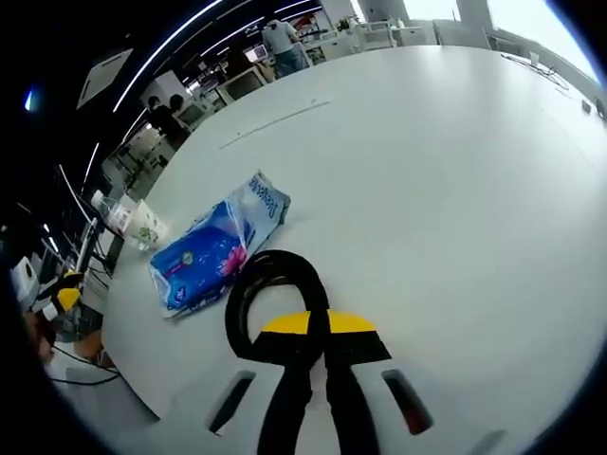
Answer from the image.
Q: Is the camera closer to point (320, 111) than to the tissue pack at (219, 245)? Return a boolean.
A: False
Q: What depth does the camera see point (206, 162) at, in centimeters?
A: 42.9 centimeters.
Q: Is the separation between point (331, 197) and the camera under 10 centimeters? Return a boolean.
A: False
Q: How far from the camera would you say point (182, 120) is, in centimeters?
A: 215.8 centimeters.
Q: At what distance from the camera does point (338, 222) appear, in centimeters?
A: 18.1 centimeters.
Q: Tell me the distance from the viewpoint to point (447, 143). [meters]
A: 0.184 meters.
